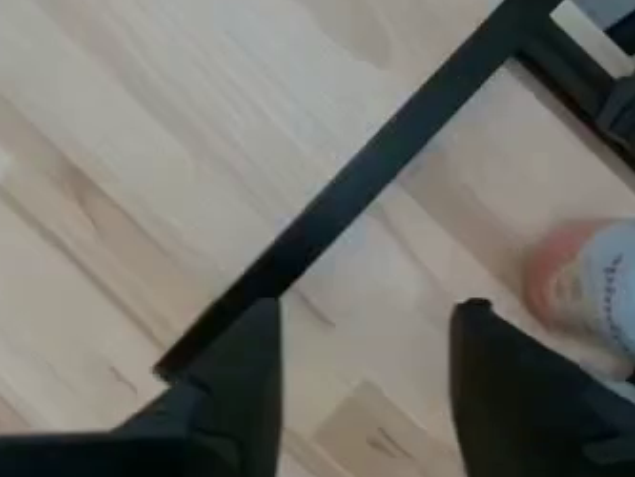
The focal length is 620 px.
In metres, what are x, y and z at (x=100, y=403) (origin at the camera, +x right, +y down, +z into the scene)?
(-0.115, 0.087, 0.327)

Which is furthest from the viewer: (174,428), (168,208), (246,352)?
(168,208)

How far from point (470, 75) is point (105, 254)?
0.207 m

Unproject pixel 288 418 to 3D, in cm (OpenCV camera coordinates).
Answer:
(-1.5, 9.5, 32.9)

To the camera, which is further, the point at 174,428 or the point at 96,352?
the point at 96,352

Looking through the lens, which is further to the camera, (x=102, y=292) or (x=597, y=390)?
(x=102, y=292)

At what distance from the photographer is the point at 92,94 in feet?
0.934

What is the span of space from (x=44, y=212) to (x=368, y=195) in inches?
6.81

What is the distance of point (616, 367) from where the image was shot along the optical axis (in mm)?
330

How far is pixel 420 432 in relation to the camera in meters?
0.331

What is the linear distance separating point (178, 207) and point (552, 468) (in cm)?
23.7

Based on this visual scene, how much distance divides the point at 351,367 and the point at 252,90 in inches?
5.97

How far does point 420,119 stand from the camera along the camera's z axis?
11.49 inches

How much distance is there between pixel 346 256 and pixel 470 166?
0.270 feet

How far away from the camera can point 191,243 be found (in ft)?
0.934

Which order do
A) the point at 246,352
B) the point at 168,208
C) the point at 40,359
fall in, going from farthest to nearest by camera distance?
the point at 40,359 → the point at 168,208 → the point at 246,352

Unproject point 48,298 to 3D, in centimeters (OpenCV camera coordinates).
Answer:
(-14.2, 3.2, 32.7)

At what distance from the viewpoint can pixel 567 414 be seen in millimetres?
68

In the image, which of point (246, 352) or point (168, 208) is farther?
point (168, 208)

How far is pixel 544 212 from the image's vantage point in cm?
33.4

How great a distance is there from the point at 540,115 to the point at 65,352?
0.283m

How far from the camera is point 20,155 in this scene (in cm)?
32.8

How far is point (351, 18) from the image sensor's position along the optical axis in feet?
0.949
